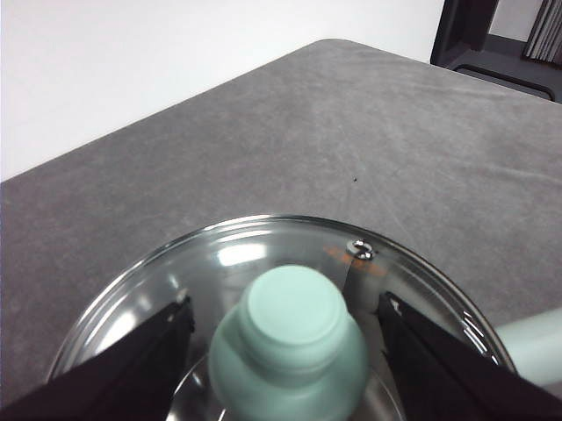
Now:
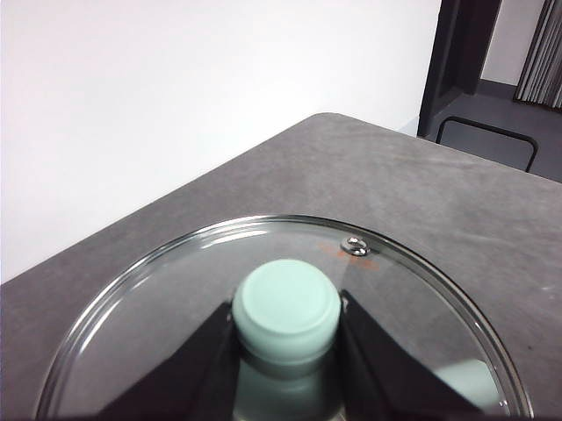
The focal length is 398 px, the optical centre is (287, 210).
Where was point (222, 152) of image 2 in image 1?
[212, 73]
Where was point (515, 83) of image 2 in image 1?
[525, 40]
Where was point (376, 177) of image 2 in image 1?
[394, 106]
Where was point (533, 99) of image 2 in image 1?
[542, 57]
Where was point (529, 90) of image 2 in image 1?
[538, 48]
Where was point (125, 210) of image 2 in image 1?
[92, 132]
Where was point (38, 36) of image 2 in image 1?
out of view
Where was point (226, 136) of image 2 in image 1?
[216, 53]
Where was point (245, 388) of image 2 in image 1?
moved
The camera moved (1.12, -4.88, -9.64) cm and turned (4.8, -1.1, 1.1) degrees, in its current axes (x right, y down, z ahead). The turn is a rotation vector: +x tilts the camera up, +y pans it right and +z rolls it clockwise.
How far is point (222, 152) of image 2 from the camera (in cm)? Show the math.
Match in image 1: (212, 73)
Lens distortion: small
With the camera's turn undone = (212, 73) rotated by (-4.8, 1.1, -1.1) degrees = (219, 111)
Shift in y = 111 - 152 = -41 px
Pixels from centre = 111 - 210 = -99 px
Depth = (focal length * move down - pixels from centre * move ahead) / shift = (398 * (-4.88) - (-99) * (-9.64)) / (-41) = (-1942.24 - 954.36) / (-41) = -2896.6 / (-41) = 70.6 cm
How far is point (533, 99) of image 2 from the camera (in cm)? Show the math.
Match in image 1: (542, 57)
Lens distortion: small
With the camera's turn undone = (542, 57) rotated by (-4.8, 1.1, -1.1) degrees = (543, 88)
Shift in y = 88 - 99 = -11 px
Pixels from centre = 88 - 210 = -122 px
Depth = (focal length * move down - pixels from centre * move ahead) / shift = (398 * (-4.88) - (-122) * (-9.64)) / (-11) = (-1942.24 - 1176.08) / (-11) = -3118.32 / (-11) = 283.5 cm
